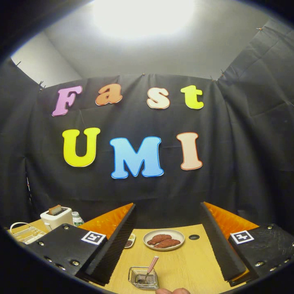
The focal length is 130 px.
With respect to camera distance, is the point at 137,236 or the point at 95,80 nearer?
the point at 137,236

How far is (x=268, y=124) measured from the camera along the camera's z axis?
0.519m

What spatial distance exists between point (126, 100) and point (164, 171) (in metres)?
0.661

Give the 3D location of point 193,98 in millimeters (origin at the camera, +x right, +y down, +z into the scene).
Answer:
(371, -465, 999)

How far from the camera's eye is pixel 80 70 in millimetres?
1765

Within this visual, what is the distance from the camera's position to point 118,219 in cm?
10.6

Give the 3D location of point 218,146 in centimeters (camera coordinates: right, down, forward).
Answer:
(51.8, -0.6, 88.1)

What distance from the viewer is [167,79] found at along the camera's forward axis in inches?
41.38

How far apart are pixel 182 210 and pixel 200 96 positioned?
1049 mm

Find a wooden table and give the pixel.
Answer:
(187, 265)

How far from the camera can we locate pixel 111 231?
0.084m

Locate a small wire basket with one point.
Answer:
[144,278]

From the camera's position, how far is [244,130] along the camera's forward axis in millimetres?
762

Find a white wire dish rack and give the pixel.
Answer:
(28,233)

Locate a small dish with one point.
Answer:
(129, 241)

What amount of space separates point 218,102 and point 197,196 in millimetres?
897

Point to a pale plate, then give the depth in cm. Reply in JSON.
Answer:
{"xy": [163, 239], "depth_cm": 49.3}

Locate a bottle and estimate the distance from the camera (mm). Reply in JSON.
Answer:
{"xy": [77, 219], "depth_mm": 469}

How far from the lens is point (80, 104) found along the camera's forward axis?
946 millimetres

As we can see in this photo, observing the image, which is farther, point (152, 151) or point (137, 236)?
point (152, 151)

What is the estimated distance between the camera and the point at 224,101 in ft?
3.103

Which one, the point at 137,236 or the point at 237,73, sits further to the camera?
the point at 237,73

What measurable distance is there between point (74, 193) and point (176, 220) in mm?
743
